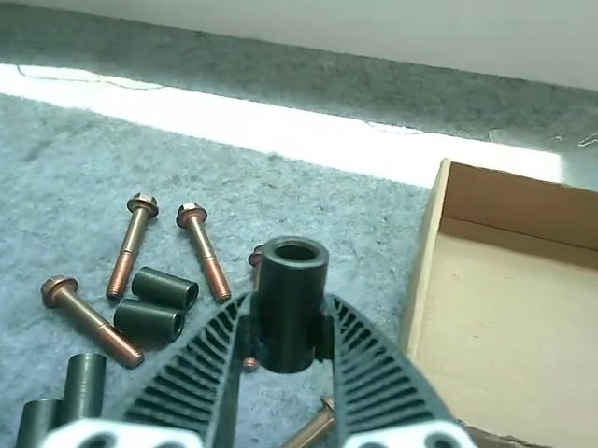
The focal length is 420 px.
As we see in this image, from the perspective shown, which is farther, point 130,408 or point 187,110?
point 187,110

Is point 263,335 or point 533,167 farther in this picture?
point 533,167

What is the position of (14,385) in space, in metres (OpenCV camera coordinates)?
(-0.155, 0.084, 0.221)

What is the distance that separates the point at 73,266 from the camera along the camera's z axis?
0.882 ft

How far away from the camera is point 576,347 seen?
9.24 inches

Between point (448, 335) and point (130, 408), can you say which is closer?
point (130, 408)

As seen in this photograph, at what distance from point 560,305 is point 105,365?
259 mm

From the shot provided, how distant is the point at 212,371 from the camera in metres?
0.093

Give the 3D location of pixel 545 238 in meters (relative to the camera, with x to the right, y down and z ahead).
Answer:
(0.157, 0.009, 0.282)

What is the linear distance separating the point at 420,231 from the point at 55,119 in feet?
1.046

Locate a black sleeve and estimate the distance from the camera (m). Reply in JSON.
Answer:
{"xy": [292, 280], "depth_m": 0.110}

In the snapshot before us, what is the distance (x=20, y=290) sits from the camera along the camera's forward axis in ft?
0.844

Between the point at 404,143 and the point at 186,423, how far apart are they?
308 millimetres

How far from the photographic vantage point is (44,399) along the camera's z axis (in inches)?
8.52

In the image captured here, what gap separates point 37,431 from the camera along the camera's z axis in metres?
0.194

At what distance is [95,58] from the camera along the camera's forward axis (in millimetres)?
430

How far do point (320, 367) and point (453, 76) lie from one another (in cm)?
32.2

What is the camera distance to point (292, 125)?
36.5cm
